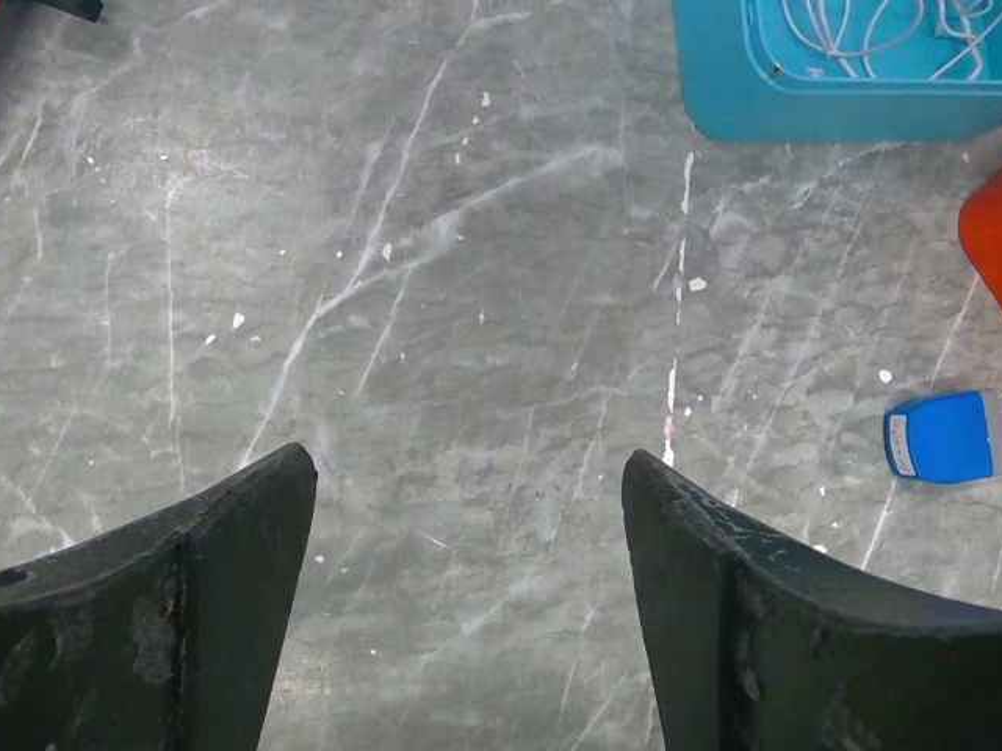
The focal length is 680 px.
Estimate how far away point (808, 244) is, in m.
0.334
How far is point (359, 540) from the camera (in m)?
0.278
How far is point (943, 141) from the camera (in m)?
0.355
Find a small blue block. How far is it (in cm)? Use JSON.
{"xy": [946, 446], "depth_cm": 32.0}
